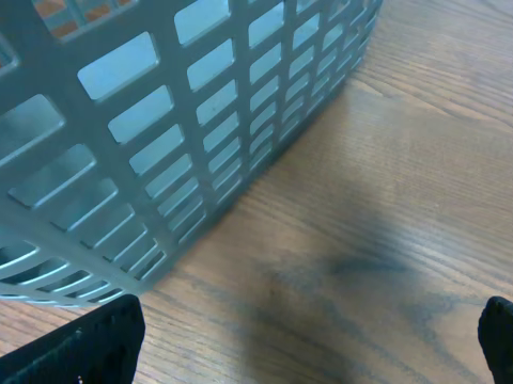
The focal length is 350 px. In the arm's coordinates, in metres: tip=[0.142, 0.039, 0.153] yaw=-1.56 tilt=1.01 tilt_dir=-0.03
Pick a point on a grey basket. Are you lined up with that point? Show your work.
Grey basket: at (96, 149)
Going straight down, the gripper lands at: (290, 367)
Gap right in the image ~ -0.073 m
Gap up in the image ~ 0.054 m
Image right, in the arm's axes = (cos(yaw), sin(yaw)) = (cos(-1.56), sin(-1.56)) = (0.011, -1.000)
Image up, in the arm's axes = (-sin(yaw), cos(yaw)) = (1.000, 0.011)
Move = gap right * image right + gap up * image up = -0.073 * (0.011, -1.000) + 0.054 * (1.000, 0.011) = (0.053, 0.074) m
Target = tip + move = (0.142, 0.039) + (0.053, 0.074) = (0.195, 0.113) m
Distance to move = sqrt(0.053**2 + 0.074**2) = 0.091 m
Lined up (within 0.02 m)? 0.091 >= 0.02, so no
